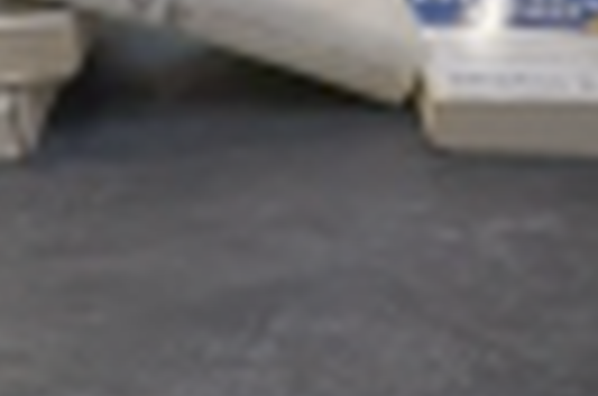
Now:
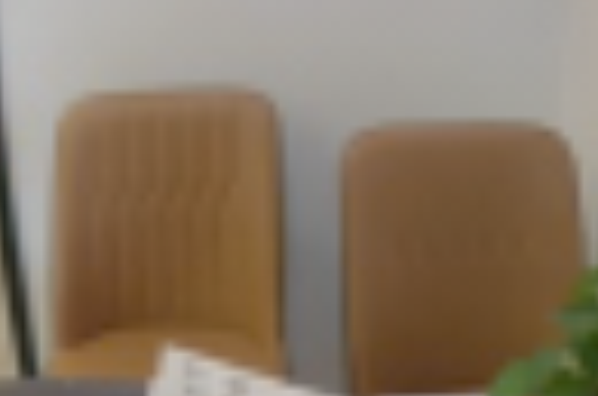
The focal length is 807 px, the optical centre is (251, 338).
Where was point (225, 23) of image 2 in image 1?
out of view
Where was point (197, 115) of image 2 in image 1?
out of view
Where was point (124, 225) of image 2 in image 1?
out of view
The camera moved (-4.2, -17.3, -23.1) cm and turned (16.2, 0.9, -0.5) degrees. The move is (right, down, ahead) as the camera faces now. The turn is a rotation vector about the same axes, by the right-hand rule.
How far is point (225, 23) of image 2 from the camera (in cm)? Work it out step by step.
In image 1: out of view, so can't triangulate
Estimated depth ≈ 142.5 cm
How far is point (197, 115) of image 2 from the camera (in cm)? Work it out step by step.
In image 1: out of view, so can't triangulate
Estimated depth ≈ 138.5 cm
